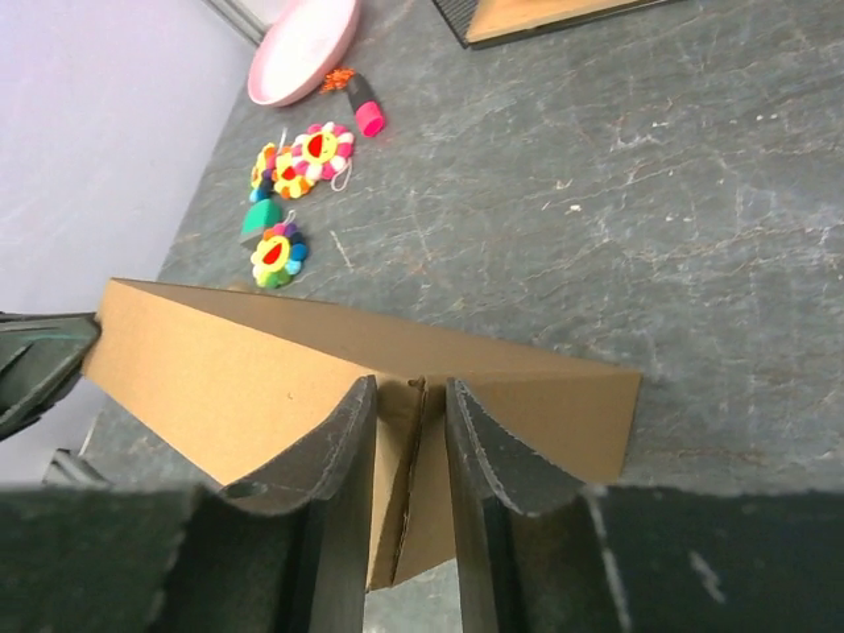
the cardboard @ (227, 372) left or right of hand: left
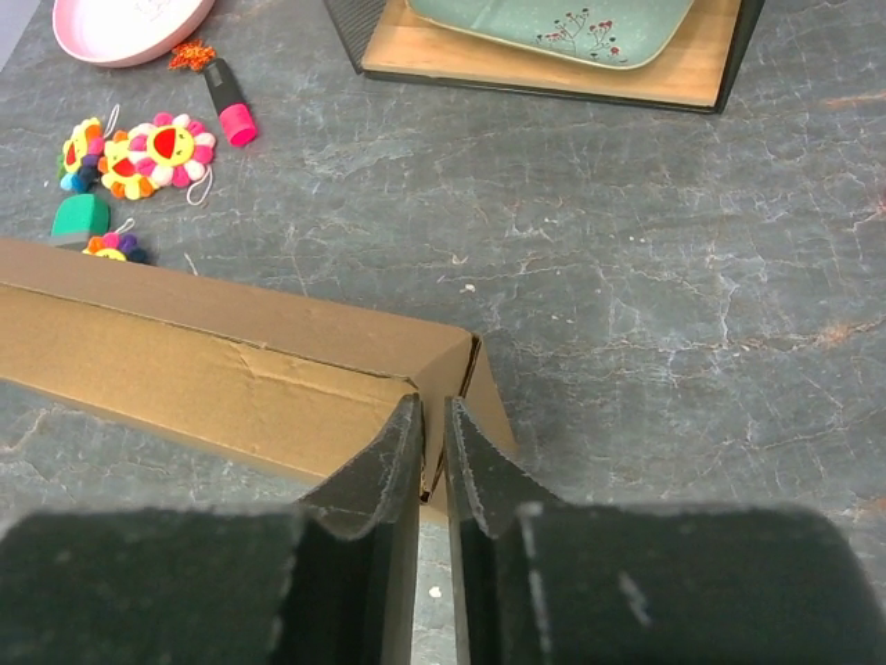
the pale green dish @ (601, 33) left or right of hand: right
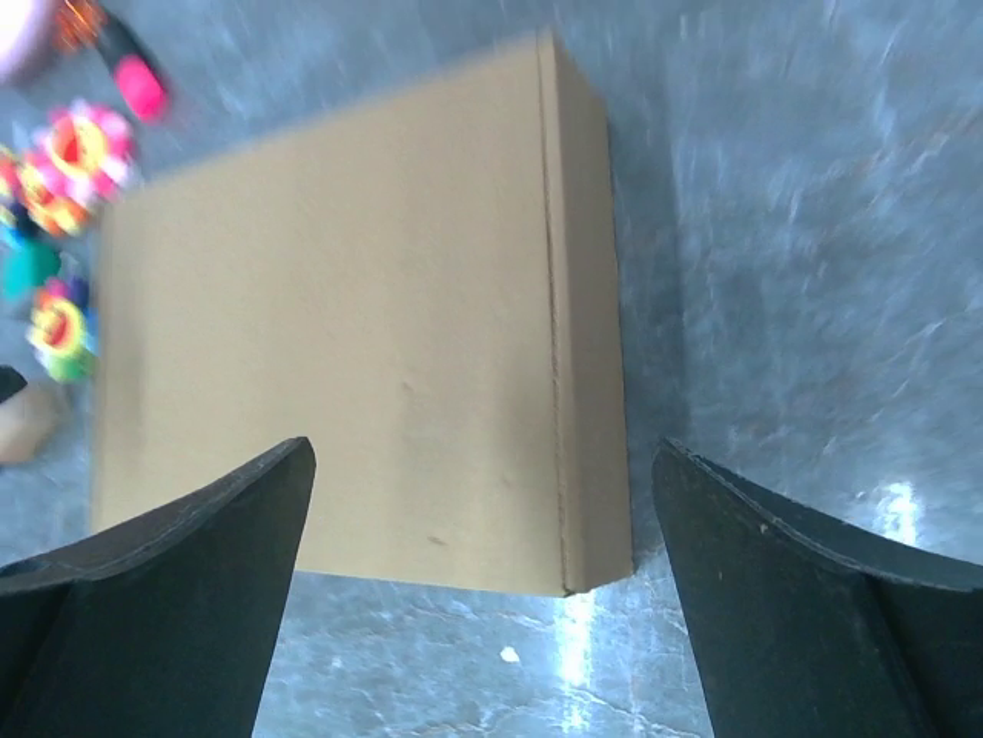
the cardboard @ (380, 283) left or right of hand: left
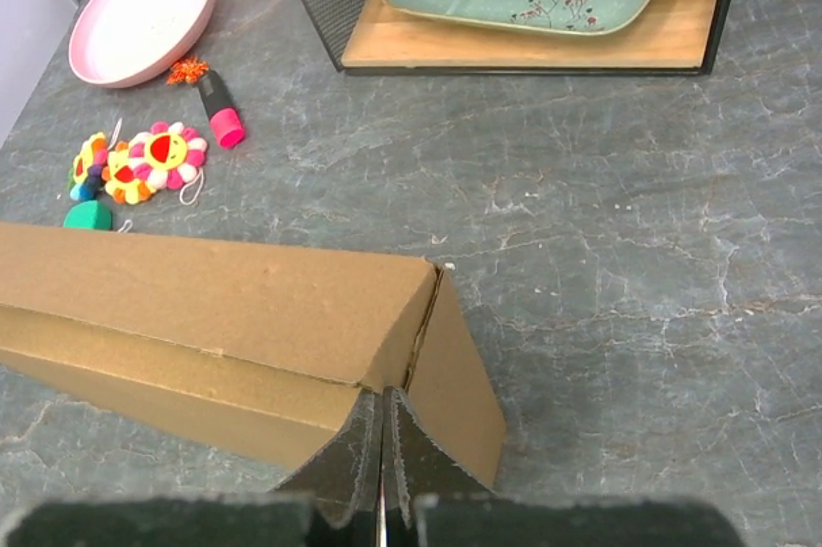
the cardboard @ (241, 348) left or right of hand: left
